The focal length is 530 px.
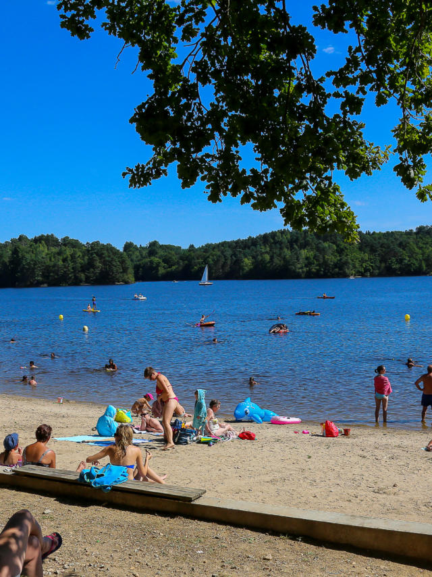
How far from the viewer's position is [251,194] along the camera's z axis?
6.37 meters

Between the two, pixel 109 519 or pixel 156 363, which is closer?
pixel 109 519

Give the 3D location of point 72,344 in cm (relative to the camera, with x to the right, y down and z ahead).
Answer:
(-1171, 460, 4331)

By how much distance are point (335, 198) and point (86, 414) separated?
46.1ft

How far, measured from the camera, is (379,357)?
1284 inches

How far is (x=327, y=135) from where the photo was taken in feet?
19.1

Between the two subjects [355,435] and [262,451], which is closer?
[262,451]

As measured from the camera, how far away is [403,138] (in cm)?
626

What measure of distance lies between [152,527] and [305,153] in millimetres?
4587

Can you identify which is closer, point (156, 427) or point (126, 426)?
point (126, 426)

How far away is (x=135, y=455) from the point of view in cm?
812

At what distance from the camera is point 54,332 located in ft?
178

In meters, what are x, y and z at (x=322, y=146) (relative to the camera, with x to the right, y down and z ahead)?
(1.18, -1.57, 5.87)

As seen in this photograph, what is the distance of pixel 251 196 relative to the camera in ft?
20.9

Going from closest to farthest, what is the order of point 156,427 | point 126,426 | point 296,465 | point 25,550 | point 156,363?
point 25,550 < point 126,426 < point 296,465 < point 156,427 < point 156,363

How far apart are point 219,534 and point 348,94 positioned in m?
5.24

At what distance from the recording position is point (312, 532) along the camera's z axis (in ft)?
18.8

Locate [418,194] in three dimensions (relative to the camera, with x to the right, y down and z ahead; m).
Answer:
(2.30, -1.06, 6.03)

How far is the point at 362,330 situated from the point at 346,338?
734 cm

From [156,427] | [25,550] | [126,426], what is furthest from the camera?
[156,427]

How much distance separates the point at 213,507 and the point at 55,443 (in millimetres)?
7450

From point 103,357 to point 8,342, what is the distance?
48.3 feet

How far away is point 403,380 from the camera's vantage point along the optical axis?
2489 centimetres
